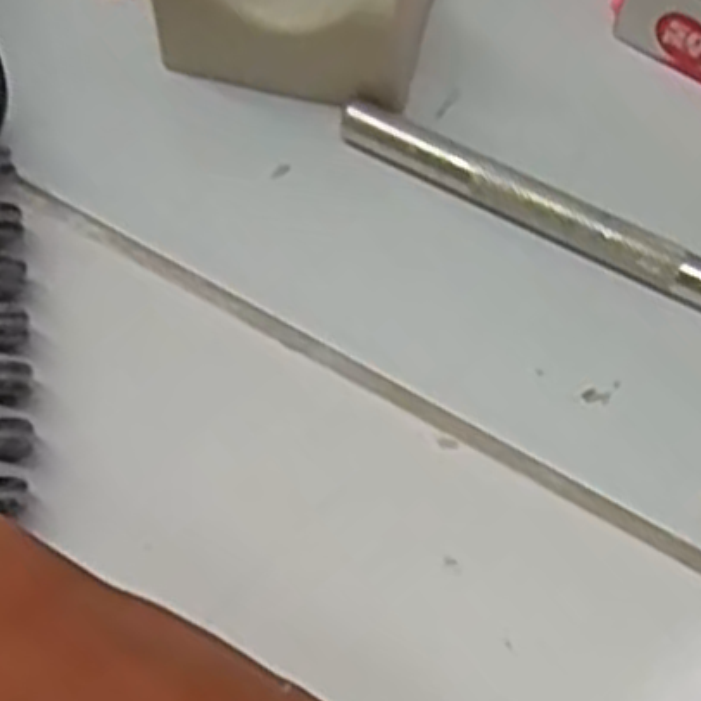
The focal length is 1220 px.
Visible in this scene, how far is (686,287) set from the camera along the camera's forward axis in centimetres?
21.2

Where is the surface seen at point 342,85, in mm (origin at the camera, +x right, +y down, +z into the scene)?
(-1, -49, 224)

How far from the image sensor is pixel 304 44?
212 mm

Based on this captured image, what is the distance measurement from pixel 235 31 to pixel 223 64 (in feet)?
0.05

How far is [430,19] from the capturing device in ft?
0.80

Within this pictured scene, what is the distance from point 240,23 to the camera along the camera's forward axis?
20.9 cm

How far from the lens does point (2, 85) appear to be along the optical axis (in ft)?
0.73

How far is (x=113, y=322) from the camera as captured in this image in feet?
0.70

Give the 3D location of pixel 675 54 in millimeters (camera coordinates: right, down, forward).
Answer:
(63, -58, 233)

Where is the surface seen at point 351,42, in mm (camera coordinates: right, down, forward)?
(0, -53, 211)

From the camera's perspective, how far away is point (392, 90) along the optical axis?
0.23 meters

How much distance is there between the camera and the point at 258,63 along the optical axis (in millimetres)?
217

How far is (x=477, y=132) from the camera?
23.4cm
